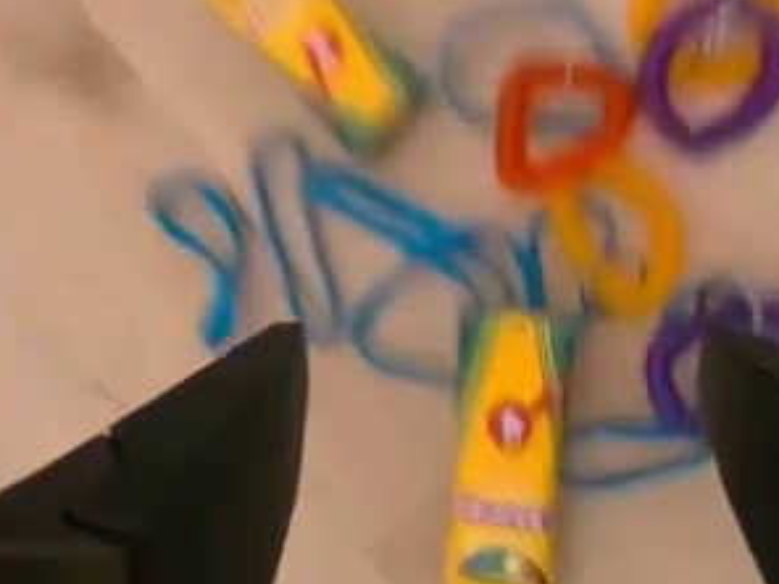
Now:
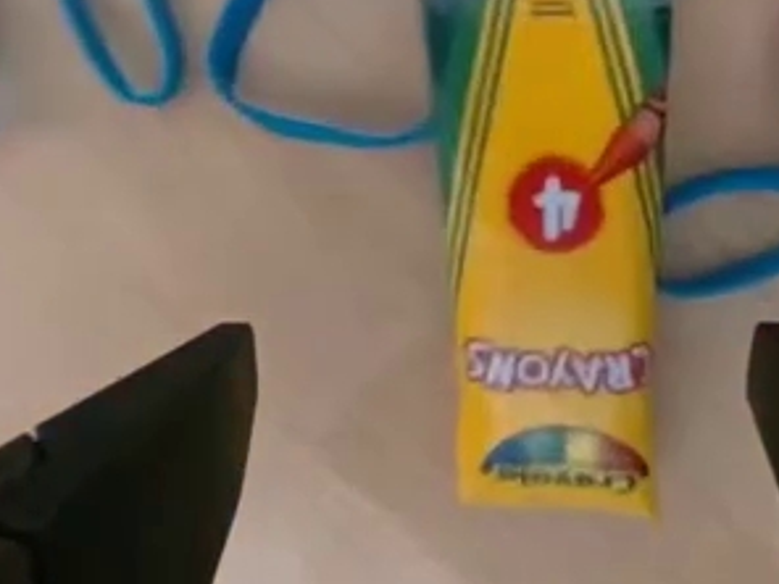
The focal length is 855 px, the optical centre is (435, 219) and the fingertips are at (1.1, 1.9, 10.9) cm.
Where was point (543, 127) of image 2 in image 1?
[508, 383]
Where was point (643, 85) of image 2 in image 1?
[552, 372]
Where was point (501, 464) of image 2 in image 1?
[469, 568]
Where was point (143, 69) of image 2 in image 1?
[319, 326]
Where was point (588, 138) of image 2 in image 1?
[528, 392]
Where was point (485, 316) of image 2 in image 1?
[470, 480]
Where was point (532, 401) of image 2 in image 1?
[489, 532]
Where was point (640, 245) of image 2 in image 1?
[550, 454]
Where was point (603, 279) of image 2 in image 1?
[530, 469]
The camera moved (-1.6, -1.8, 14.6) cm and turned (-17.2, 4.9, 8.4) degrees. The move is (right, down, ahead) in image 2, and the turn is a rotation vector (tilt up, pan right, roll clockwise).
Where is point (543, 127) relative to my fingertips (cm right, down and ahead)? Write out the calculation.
In image 1: (508, 383)
Lens distortion: small
Without the rotation = (508, 383) rotated by (17.2, -4.9, -8.4) degrees = (438, 118)
Parallax in x = 438 - 543 = -105 px
Pixels from centre = 438 - 435 = 3 px
Depth = (focal length × move right - pixels from centre × move ahead) / parallax = (855 × (-1.6) - 3 × 14.6) / (-105) = (-1368 - 43.8) / (-105) = -1411.8 / (-105) = 13.4 cm
Right of the camera = (x - centre x) × depth / focal length = (543 - 435) × 13.4 / 855 = 1.7 cm
Down from the camera = (y - centre y) × depth / focal length = (127 - 219) × 13.4 / 855 = -1.4 cm
From the fingertips = (right, down, depth) - fingertips = (1.7, -1.4, 13.4) - (1.1, 1.9, 10.9) = (0.6, -3.3, 2.5) cm
Is that point where the fingertips would close? no
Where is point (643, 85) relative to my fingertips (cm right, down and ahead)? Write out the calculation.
In image 1: (552, 372)
Lens distortion: small
Without the rotation = (552, 372) rotated by (17.2, -4.9, -8.4) degrees = (479, 101)
Parallax in x = 479 - 643 = -164 px
Pixels from centre = 479 - 435 = 44 px
Depth = (focal length × move right - pixels from centre × move ahead) / parallax = (855 × (-1.6) - 44 × 14.6) / (-164) = (-1368 - 642.4) / (-164) = -2010.4 / (-164) = 12.3 cm
Right of the camera = (x - centre x) × depth / focal length = (643 - 435) × 12.3 / 855 = 3.0 cm
Down from the camera = (y - centre y) × depth / focal length = (85 - 219) × 12.3 / 855 = -1.9 cm
From the fingertips = (right, down, depth) - fingertips = (3.0, -1.9, 12.3) - (1.1, 1.9, 10.9) = (1.9, -3.8, 1.4) cm
Is that point where the fingertips would close? no
